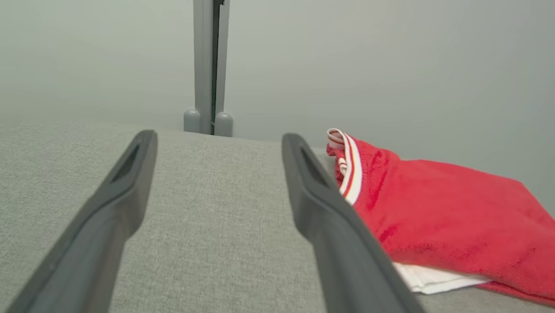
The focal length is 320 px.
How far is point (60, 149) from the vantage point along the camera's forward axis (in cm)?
32.5

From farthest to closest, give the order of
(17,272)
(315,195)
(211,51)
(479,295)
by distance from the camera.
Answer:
(211,51) > (479,295) > (17,272) > (315,195)

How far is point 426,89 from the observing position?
2.023 feet

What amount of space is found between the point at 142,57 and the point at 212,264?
0.501 m

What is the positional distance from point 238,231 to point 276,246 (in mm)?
34

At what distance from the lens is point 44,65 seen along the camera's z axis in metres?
0.610

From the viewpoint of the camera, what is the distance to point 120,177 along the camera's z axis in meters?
0.081

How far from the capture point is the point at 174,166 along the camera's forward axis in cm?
33.0

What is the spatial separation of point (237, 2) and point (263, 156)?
316 mm

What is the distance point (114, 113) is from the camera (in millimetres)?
675

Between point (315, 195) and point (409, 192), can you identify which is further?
point (409, 192)

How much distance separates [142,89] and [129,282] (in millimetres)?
512

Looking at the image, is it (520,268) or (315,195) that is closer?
(315,195)

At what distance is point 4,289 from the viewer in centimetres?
19.5

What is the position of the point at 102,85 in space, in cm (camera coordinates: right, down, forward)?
(-38.1, -15.5, 63.2)

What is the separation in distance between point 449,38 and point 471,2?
2.38 inches

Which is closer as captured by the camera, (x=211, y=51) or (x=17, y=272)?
(x=17, y=272)

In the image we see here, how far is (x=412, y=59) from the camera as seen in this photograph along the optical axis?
58.5cm

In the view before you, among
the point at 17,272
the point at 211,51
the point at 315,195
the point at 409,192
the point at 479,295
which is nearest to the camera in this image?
the point at 315,195

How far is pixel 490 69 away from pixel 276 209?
506 millimetres

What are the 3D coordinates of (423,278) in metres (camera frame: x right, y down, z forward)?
(0.105, 0.089, 0.261)

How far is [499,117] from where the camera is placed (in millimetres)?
644

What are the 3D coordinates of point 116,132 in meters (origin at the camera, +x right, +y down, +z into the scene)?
(-0.208, -0.031, 0.383)
